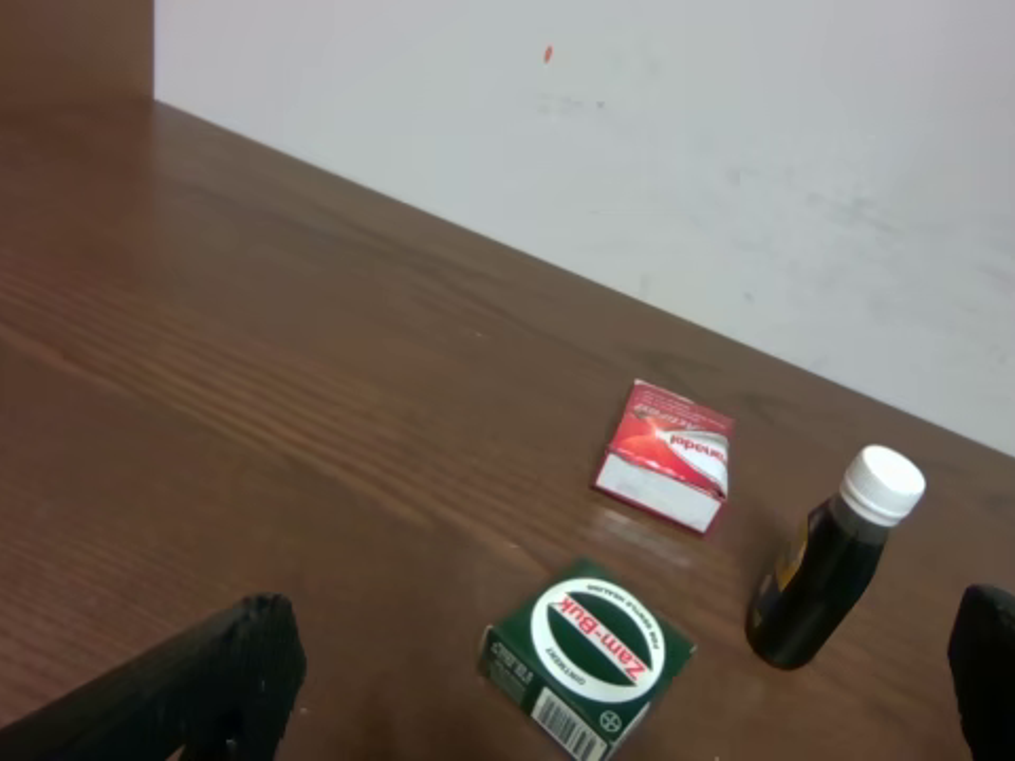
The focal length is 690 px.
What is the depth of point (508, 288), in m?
0.554
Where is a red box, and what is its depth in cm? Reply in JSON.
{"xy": [662, 468], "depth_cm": 36.6}
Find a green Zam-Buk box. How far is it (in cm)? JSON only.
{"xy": [584, 656], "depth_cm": 25.7}
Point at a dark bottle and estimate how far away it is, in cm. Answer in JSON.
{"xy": [813, 584], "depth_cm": 29.9}
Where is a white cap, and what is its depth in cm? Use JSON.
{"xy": [884, 478], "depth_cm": 27.7}
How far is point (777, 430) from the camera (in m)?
0.508
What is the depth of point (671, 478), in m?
0.366
